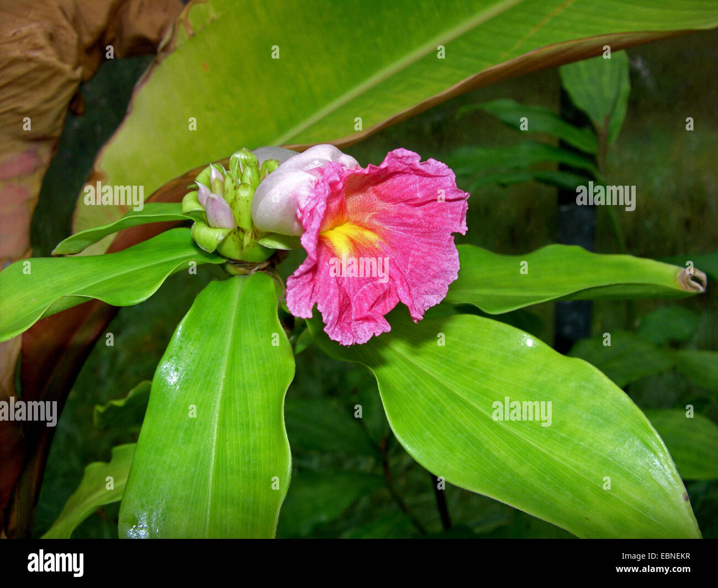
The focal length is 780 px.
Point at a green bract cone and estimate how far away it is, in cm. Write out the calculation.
Pixel: (230, 200)
Endpoints: (227, 258), (236, 152)
Size in the image = √((236 − 227)² + (258 − 152)²) = 106 px
Actual size ≈ 3.9 cm
Depth = focal length × actual size / size in the image = 780 × 3.9 / 106 = 28.7 cm
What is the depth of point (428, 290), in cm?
26.5
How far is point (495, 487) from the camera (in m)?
0.254
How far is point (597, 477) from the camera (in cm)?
25.4
